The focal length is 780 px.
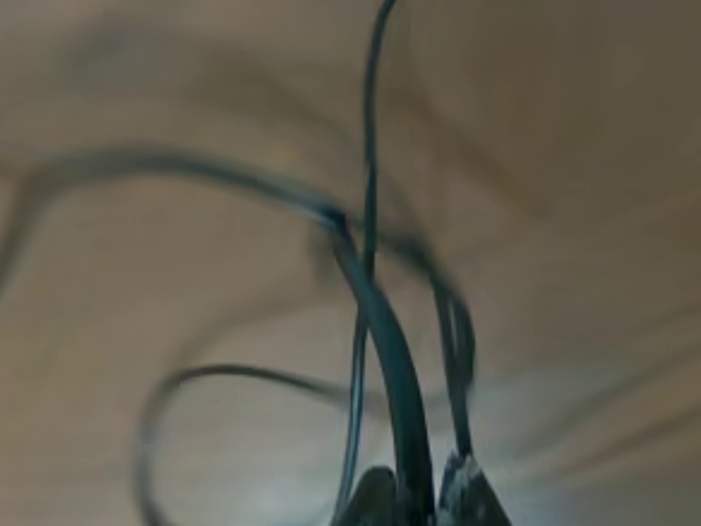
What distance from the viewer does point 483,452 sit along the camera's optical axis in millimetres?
371

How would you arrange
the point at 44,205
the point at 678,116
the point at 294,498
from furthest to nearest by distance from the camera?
the point at 44,205, the point at 294,498, the point at 678,116

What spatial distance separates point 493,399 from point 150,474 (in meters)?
0.178

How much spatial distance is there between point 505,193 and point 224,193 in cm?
14.2

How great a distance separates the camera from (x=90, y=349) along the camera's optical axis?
0.412 meters

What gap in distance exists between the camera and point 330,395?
0.387 metres

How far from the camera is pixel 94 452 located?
16.09 inches

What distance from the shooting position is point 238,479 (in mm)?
394

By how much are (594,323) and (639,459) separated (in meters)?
0.067

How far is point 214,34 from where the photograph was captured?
407 millimetres

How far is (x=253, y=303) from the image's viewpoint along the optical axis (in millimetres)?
396

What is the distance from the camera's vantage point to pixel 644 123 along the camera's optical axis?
36.3 cm

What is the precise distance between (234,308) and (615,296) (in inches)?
7.39

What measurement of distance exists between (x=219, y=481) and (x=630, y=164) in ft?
0.836

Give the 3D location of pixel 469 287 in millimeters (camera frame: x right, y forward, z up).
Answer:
(58, 376, -12)

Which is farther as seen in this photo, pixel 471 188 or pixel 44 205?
pixel 44 205

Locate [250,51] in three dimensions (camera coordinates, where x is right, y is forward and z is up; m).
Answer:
(-0.050, 0.403, 0.108)

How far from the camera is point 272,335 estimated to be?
1.292 feet

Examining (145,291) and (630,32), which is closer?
(630,32)

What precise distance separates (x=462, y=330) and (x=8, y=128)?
263mm

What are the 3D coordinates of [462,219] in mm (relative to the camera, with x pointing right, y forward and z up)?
(55, 378, 21)

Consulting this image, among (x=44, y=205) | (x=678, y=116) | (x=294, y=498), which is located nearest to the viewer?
(x=678, y=116)

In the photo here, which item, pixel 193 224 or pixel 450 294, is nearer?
pixel 450 294
